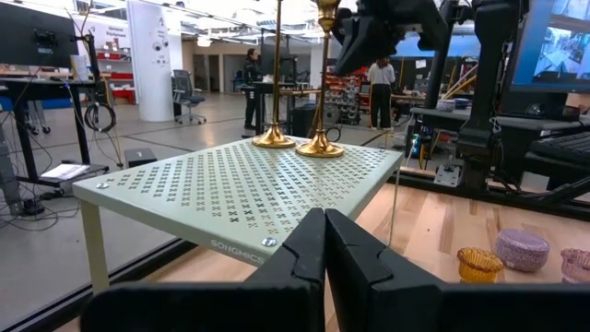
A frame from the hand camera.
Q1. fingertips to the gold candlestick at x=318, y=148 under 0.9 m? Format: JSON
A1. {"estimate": true}

